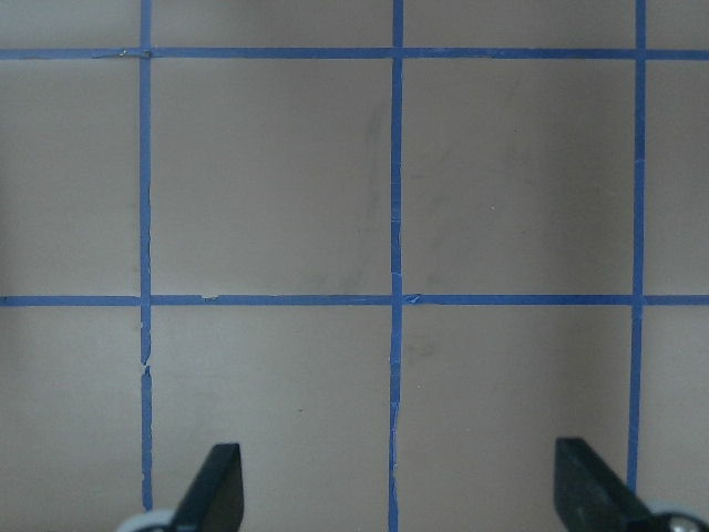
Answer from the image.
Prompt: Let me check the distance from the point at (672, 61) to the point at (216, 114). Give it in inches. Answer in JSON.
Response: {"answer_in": 17.3}

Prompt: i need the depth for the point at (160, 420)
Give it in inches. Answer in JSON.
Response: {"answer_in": 19.8}

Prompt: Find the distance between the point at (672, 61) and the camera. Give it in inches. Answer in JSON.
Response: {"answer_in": 19.2}

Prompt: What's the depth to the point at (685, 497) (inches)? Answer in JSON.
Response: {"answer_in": 20.1}

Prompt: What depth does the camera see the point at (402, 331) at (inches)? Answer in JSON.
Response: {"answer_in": 19.7}

